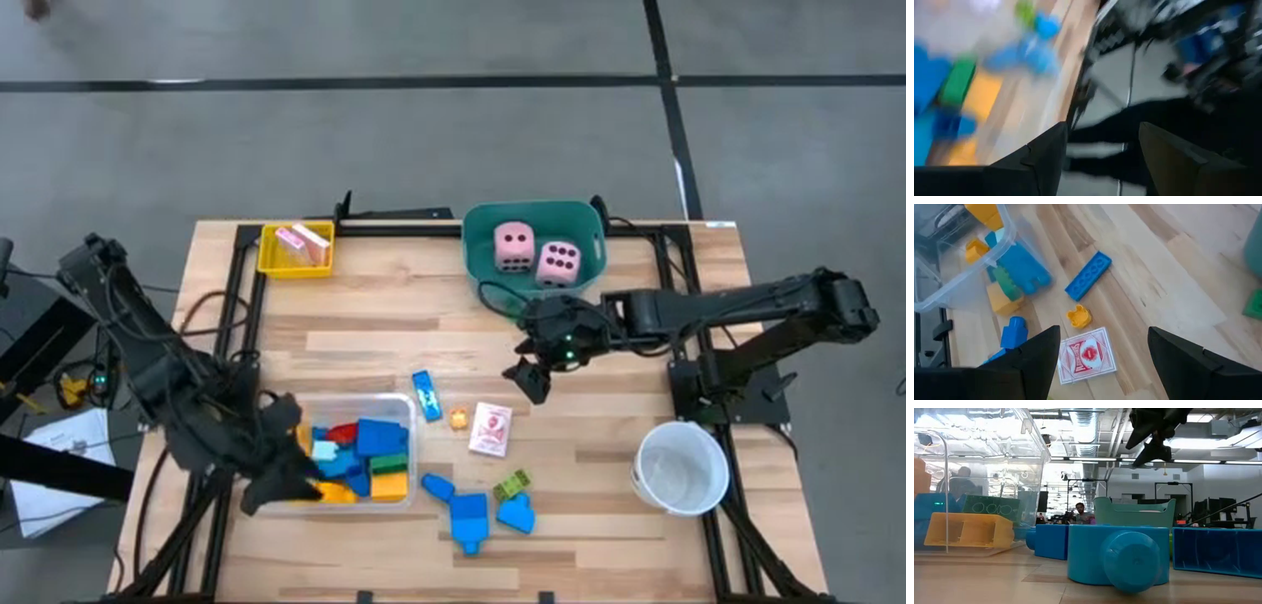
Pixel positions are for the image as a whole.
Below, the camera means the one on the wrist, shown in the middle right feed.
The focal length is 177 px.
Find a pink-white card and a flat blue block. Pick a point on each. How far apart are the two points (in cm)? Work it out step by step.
Pink-white card: pixel (1088, 355), depth ≈ 26.9 cm
Flat blue block: pixel (1088, 275), depth ≈ 32.0 cm
Difference across the image ≈ 13.1 cm
Depth difference = 32.0 - 26.9 = 5.1 cm
Distance = √(difference across the image² + depth difference²) = √(13.1² + 5.1²) = 14.1 cm
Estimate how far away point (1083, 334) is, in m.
0.281
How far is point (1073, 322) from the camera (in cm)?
30.0
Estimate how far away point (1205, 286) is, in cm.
25.8
